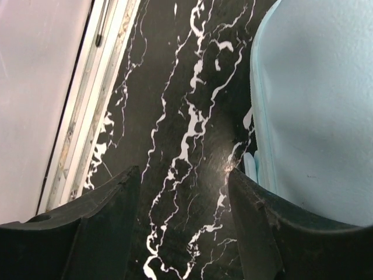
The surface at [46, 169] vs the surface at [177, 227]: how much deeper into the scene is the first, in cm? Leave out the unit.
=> 5.4
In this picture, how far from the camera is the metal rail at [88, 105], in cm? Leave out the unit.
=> 31.5
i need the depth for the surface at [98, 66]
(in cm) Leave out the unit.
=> 30.2
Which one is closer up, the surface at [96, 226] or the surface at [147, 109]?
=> surface at [96, 226]
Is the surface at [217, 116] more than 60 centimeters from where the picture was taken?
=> No
